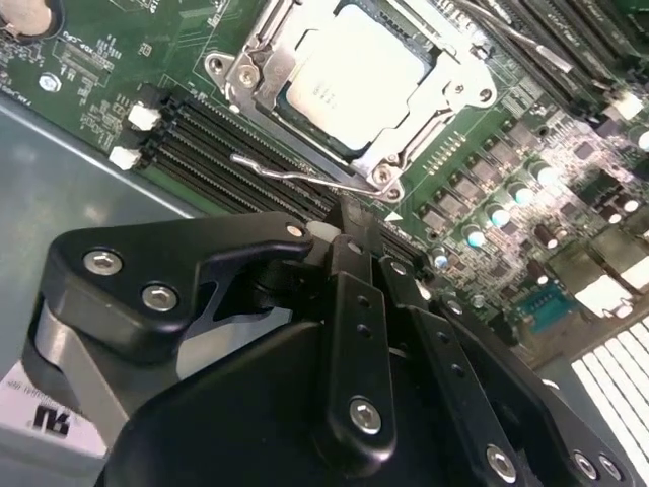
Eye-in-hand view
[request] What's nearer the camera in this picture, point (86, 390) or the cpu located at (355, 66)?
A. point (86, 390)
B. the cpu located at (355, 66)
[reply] A
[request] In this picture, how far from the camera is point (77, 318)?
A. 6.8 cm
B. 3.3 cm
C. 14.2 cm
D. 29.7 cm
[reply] A
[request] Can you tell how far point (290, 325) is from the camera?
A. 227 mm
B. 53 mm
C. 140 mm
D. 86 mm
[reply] D
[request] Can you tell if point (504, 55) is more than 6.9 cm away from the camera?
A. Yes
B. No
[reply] A
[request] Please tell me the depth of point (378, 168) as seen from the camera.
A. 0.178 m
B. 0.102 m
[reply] A
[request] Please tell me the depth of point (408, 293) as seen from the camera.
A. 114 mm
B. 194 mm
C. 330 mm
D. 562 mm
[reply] A
